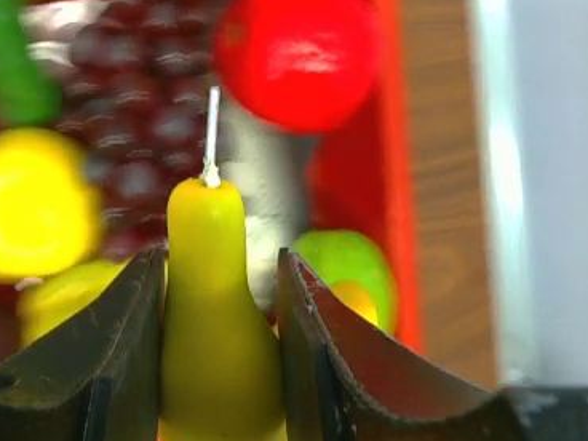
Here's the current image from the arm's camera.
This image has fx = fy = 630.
> Where along the depth axis is the yellow fruit near column 216, row 382, counting from the camera in m? Digits only.
0.125
> Where along the depth axis is the surface at column 7, row 90, counting from the camera in m? Digits only.
0.280
> I'm wondering how far the yellow fruit near column 216, row 382 is from the surface at column 216, row 205. Answer in m. Digits only.
0.035
> need distance the surface at column 7, row 90 to the surface at column 16, row 363
Answer in m. Digits only.
0.238
> Can you tell how far the surface at column 339, row 350 is from the camera in m? Digits only.
0.087
